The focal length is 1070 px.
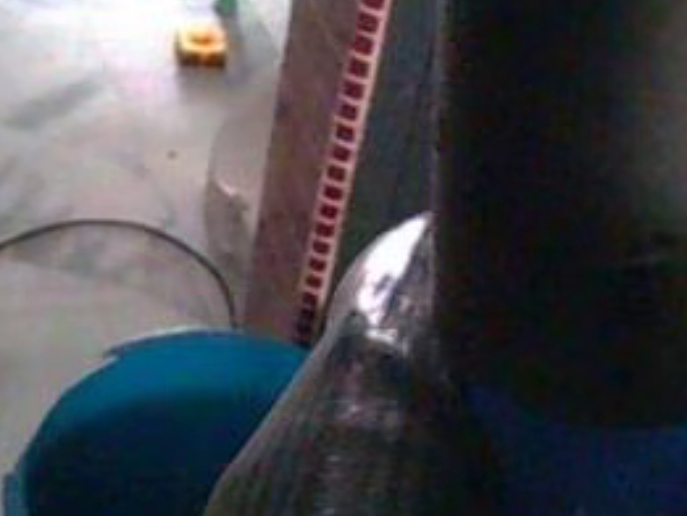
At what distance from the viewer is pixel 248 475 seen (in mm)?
62

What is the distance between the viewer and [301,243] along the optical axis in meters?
0.937

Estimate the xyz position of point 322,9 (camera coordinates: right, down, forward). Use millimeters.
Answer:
(-15, -195, 842)

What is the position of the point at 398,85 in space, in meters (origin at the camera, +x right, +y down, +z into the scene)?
(0.042, -0.129, 0.797)

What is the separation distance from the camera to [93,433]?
0.838m

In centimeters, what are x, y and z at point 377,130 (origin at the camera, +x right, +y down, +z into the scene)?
(2.8, -9.8, 82.3)

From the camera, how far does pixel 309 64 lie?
87.4cm

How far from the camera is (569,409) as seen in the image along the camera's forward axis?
0.207 feet

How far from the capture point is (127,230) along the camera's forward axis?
1.331 meters

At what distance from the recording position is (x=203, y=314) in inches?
48.90

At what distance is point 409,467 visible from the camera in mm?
60

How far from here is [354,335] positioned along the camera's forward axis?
0.218 ft
